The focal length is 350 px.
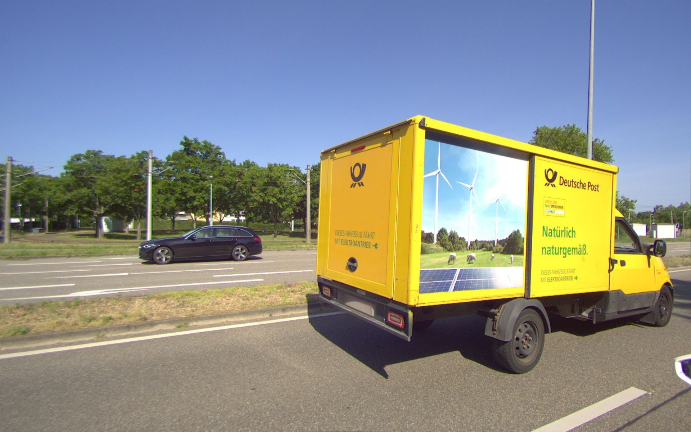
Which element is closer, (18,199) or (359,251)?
(359,251)

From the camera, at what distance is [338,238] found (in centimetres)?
252

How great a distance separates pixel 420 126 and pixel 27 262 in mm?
15927

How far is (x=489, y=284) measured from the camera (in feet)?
10.7

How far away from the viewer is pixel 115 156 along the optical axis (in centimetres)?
3723

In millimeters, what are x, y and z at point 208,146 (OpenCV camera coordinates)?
(-15161, -7484, 38473)

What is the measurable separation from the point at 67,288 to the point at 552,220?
8.89 metres

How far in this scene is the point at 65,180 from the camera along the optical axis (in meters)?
39.8

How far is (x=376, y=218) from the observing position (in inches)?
106

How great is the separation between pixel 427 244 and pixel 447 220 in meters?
0.30

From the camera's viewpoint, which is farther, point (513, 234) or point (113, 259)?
point (113, 259)

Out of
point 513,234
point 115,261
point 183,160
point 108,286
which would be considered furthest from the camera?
point 183,160

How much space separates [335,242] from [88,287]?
24.5ft

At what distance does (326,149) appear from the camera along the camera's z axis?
8.10 ft

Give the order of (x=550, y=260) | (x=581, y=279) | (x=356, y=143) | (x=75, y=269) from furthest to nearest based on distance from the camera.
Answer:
(x=75, y=269), (x=581, y=279), (x=550, y=260), (x=356, y=143)

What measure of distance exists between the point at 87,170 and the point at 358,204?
5082 centimetres

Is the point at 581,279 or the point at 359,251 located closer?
the point at 359,251

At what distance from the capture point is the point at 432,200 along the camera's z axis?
297 centimetres

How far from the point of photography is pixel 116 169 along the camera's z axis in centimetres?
4255

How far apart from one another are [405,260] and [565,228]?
2.25 metres

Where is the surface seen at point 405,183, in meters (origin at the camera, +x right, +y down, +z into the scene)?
(0.45, -0.27, 2.81)

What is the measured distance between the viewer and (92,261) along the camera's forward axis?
13.3m

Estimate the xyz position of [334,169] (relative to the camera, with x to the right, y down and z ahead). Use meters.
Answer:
(-0.10, -0.34, 2.50)
